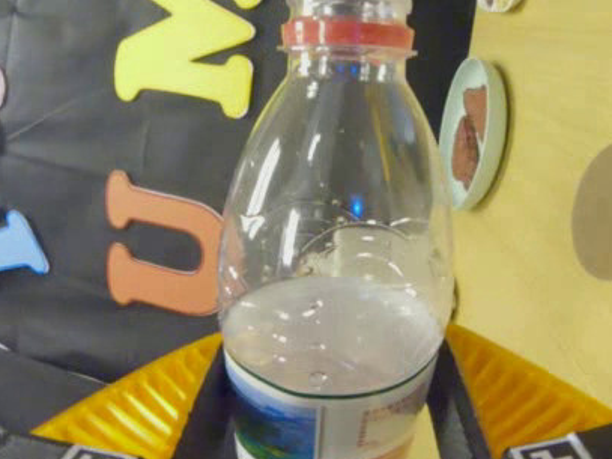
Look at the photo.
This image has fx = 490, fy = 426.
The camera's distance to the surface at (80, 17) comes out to 0.833 meters.
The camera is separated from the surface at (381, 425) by 0.114 meters.
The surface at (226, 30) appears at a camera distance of 0.783 meters.
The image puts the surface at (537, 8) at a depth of 0.444 meters.
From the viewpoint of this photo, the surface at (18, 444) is 0.075 meters away.
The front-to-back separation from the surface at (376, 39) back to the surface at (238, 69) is 0.714 meters.
